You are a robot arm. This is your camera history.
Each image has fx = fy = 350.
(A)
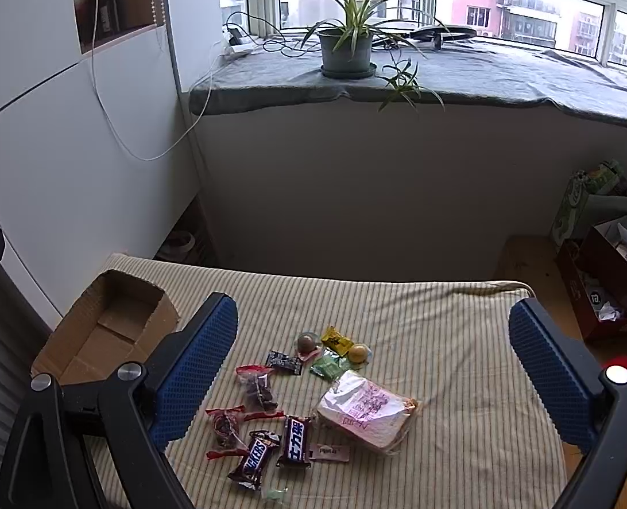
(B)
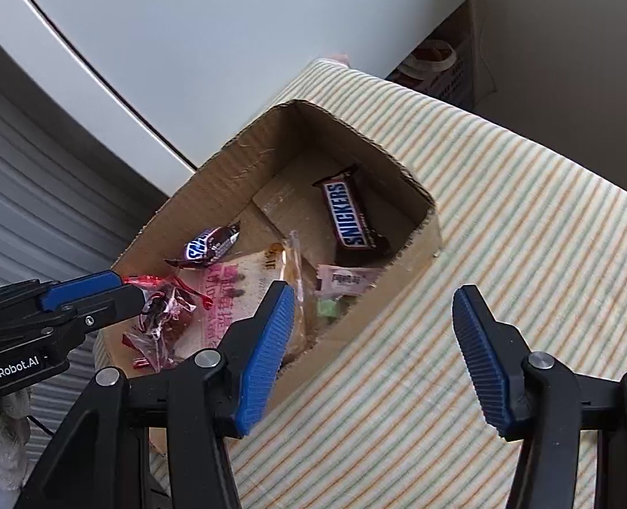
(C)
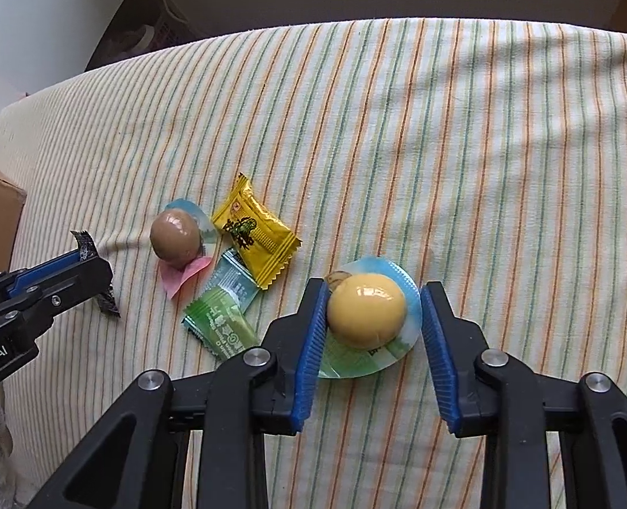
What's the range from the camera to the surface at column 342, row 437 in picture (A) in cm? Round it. 41cm
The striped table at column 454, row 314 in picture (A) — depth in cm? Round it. 52cm
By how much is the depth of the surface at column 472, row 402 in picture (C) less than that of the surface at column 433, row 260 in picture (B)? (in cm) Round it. 18cm
